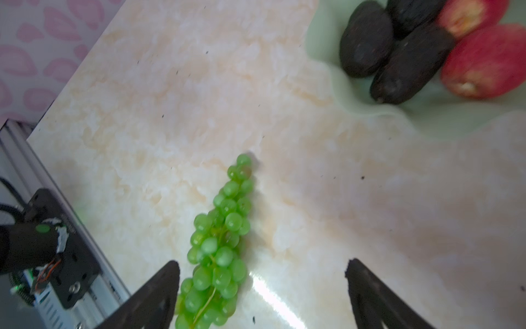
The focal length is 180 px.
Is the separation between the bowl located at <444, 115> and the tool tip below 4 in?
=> nope
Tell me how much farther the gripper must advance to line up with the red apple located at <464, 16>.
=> 6.0 in
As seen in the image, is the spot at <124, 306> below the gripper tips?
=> yep
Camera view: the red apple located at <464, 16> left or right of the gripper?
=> right
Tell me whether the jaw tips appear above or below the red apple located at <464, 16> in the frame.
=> below
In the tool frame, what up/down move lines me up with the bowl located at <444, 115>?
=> 1.9 in up
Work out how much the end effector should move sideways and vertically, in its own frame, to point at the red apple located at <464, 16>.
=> 7.8 in to the right, 5.0 in up
